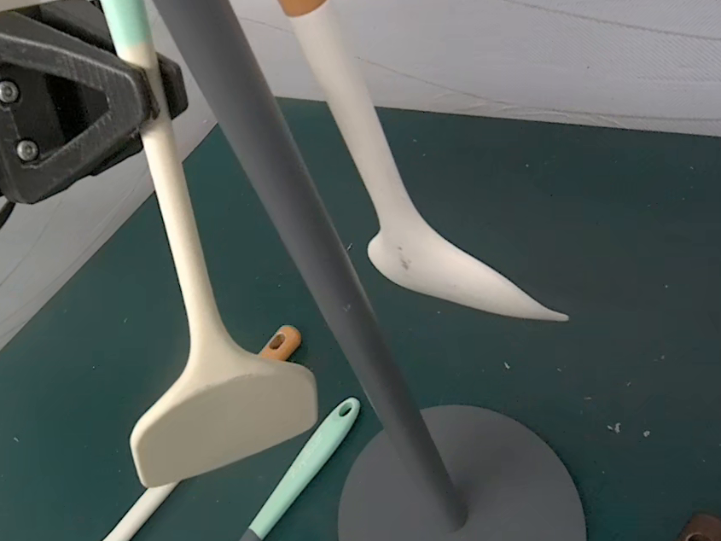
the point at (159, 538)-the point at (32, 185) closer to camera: The point at (32, 185)
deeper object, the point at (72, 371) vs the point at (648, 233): The point at (72, 371)
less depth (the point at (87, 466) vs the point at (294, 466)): The point at (294, 466)
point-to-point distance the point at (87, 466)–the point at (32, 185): 35.0 cm
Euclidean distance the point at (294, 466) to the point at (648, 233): 29.9 cm
